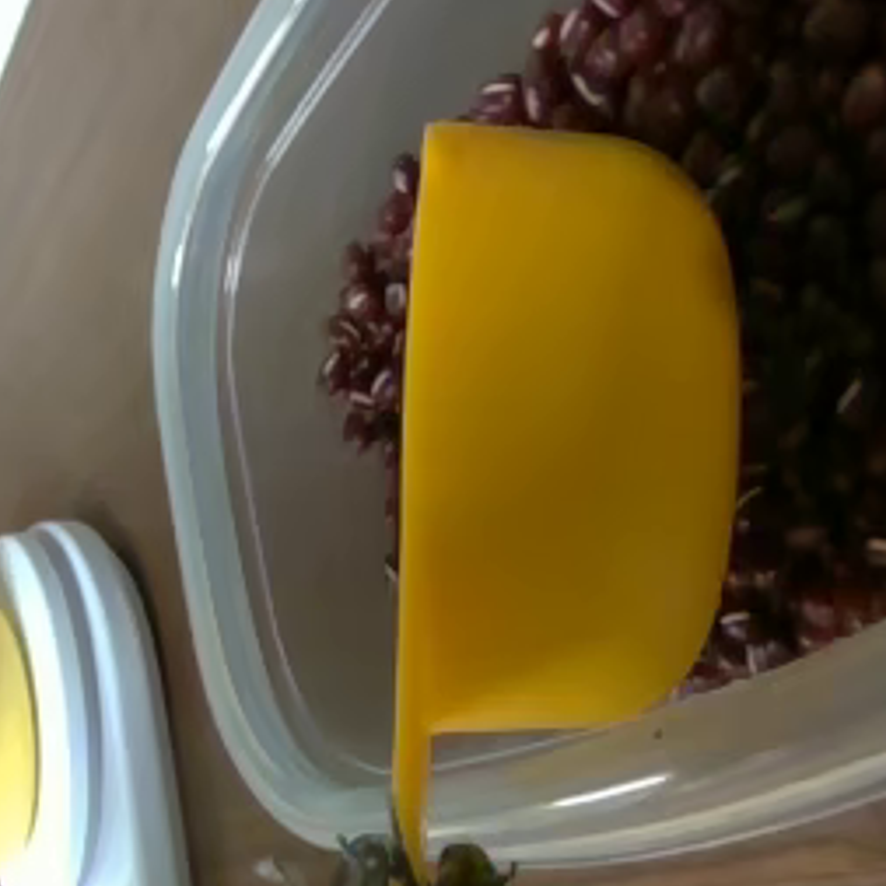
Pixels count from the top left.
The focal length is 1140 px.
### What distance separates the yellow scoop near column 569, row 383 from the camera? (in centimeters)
10.5

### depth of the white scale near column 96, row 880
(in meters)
0.382

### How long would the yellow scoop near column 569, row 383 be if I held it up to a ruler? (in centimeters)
6.1

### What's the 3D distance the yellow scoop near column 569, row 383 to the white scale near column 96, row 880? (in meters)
0.337

